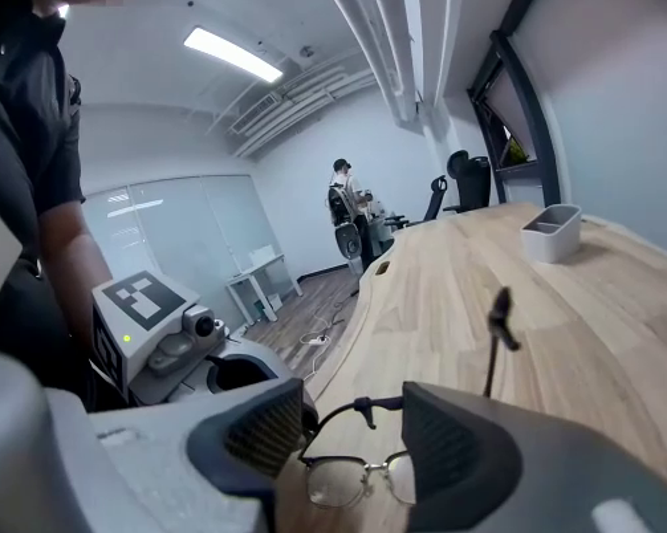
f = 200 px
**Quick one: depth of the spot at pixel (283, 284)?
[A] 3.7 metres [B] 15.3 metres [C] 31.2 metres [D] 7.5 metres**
A

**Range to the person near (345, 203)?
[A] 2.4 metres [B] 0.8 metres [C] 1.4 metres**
A

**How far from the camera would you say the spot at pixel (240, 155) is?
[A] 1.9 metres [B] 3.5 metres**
B

